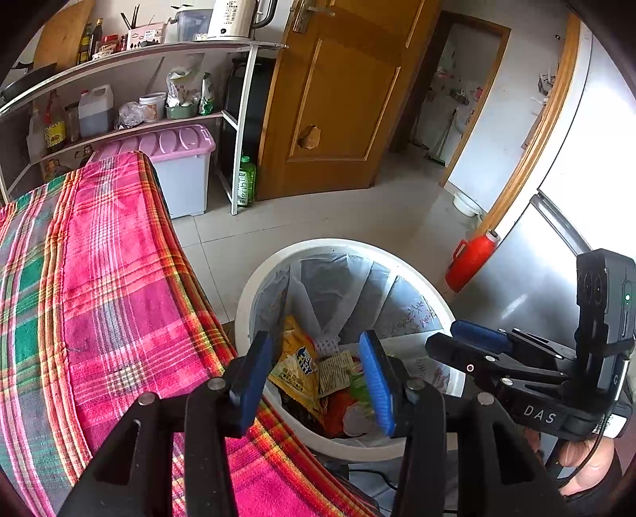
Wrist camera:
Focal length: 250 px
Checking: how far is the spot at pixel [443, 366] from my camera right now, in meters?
0.232
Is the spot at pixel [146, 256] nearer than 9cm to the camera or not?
nope
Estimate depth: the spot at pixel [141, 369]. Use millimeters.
108
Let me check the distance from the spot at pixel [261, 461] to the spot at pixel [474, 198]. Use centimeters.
246.3
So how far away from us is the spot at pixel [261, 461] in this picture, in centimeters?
9.5
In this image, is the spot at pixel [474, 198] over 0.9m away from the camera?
yep
